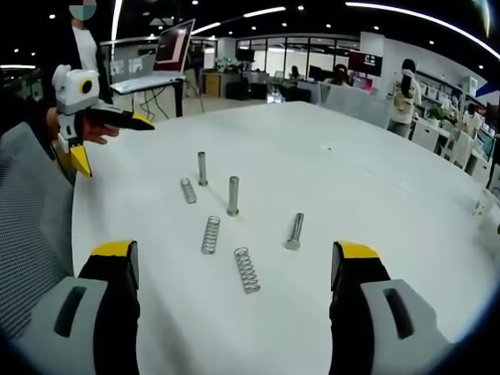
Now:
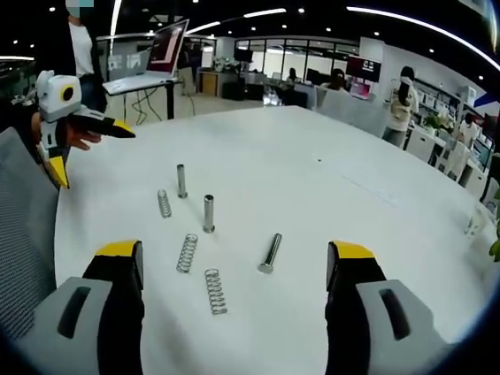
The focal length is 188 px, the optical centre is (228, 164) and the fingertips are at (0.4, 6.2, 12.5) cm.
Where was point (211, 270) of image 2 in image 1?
[240, 248]
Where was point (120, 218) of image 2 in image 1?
[142, 208]
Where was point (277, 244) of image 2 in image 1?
[300, 222]
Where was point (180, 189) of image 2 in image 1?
[200, 177]
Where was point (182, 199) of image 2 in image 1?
[203, 187]
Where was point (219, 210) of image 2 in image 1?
[241, 195]
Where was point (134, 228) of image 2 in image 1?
[157, 216]
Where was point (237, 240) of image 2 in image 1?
[261, 221]
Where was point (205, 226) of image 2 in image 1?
[229, 210]
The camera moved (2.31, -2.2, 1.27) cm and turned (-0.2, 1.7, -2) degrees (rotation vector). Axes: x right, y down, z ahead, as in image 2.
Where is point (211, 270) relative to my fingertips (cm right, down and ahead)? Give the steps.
Match in image 1: (240, 248)
Lens distortion: too large to triangulate
Estimated depth ~ 19.0 cm
Right of the camera ~ -2.0 cm
Down from the camera ~ 12.1 cm
Offset = (right, down, depth) - fingertips = (-2.0, 12.1, 19.0) - (0.4, 6.2, 12.5) = (-2.4, 5.9, 6.5) cm
Between the fingers? no
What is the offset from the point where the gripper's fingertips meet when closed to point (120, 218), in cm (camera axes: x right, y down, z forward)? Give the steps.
Match in image 1: (142, 208)
Lens distortion: too large to triangulate
Estimated depth ~ 24.2 cm
Right of the camera ~ -16.3 cm
Down from the camera ~ 8.3 cm
Offset = (right, down, depth) - fingertips = (-16.3, 8.3, 24.2) - (0.4, 6.2, 12.5) = (-16.7, 2.1, 11.7) cm
Between the fingers? no
